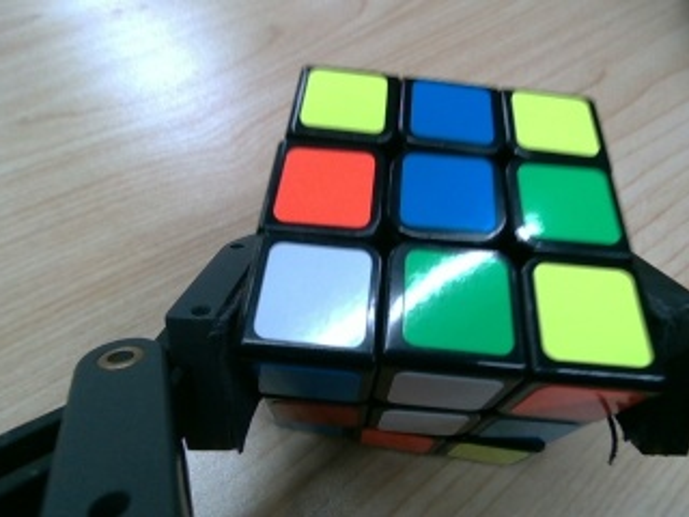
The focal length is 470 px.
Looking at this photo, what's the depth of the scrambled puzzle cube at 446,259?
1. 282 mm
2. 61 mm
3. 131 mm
2.
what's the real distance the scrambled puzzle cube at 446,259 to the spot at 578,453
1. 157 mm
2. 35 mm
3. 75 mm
3.
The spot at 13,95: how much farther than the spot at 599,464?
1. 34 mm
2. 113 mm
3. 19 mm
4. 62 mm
4.
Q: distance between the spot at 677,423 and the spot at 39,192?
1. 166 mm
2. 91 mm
1.
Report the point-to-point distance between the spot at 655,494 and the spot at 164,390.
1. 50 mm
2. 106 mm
2.
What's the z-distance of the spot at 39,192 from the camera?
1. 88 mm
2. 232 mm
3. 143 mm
3.
